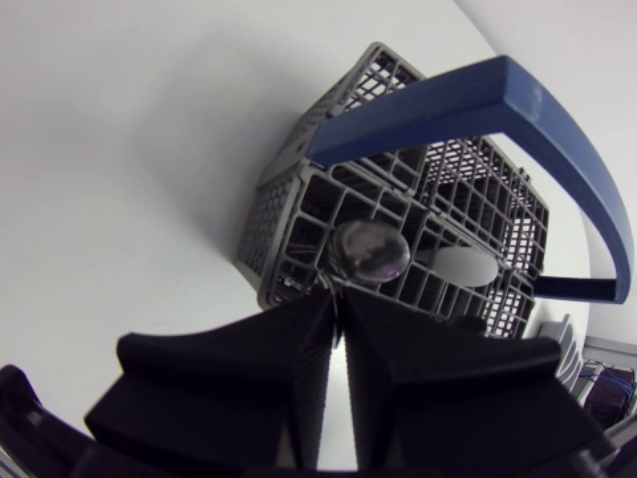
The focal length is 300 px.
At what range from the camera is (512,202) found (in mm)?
191

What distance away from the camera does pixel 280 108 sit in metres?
0.238

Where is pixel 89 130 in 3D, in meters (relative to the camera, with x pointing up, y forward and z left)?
(0.080, 0.176, 0.184)

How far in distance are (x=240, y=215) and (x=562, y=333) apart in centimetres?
54.1

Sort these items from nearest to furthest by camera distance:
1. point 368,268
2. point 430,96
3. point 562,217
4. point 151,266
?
point 430,96 < point 368,268 < point 151,266 < point 562,217

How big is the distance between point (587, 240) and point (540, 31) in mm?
557

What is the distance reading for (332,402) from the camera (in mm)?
268

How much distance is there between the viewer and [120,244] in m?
0.193

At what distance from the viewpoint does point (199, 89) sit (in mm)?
210

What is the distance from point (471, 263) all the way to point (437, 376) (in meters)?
0.115

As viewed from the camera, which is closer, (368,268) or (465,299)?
(368,268)

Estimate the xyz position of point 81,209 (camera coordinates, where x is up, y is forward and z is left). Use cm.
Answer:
(1.9, 17.9, 18.4)

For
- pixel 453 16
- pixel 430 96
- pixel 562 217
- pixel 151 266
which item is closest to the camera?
pixel 430 96

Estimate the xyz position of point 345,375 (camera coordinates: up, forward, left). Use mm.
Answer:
(-133, 272, -25)

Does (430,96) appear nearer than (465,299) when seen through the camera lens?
Yes

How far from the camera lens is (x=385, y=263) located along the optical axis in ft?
0.371

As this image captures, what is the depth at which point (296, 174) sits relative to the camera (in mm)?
122

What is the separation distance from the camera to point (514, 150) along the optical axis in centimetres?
38.0

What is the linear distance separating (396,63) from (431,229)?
0.307 ft

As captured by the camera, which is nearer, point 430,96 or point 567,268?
point 430,96

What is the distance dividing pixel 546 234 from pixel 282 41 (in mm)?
298

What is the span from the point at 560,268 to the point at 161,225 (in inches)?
26.36

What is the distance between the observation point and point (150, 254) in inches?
8.01
